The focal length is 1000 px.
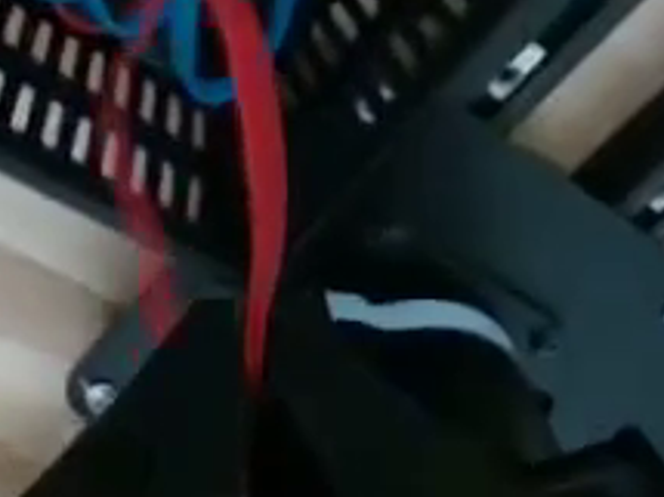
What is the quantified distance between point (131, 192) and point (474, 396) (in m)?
0.08

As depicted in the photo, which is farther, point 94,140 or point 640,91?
point 640,91

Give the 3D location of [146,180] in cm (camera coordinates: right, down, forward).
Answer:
(-3.9, -1.4, 20.5)

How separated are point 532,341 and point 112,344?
0.11 meters

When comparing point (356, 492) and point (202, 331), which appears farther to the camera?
point (202, 331)

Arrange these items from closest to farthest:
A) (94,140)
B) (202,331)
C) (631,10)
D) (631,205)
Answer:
(202,331) → (94,140) → (631,10) → (631,205)

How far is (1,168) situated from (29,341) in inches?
4.19

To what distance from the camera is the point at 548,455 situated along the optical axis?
214 mm

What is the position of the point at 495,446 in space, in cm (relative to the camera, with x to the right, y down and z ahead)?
(3.0, 3.7, 20.3)

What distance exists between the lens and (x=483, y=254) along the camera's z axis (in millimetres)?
249

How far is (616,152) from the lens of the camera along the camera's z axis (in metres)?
0.27

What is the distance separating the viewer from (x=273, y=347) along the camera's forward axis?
9.2 centimetres

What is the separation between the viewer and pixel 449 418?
206mm

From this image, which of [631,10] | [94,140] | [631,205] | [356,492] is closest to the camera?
[356,492]

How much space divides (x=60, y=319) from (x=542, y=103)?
140mm

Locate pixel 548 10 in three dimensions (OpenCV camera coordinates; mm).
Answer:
(37, -42, 185)

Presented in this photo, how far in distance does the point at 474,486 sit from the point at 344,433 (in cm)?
1.1

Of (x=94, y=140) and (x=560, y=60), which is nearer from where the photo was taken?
(x=94, y=140)

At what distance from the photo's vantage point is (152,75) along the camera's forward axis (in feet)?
0.74

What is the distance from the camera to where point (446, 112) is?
7.69 inches

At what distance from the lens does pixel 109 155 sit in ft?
0.66

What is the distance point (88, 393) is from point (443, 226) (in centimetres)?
10.1

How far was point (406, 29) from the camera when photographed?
0.672 ft
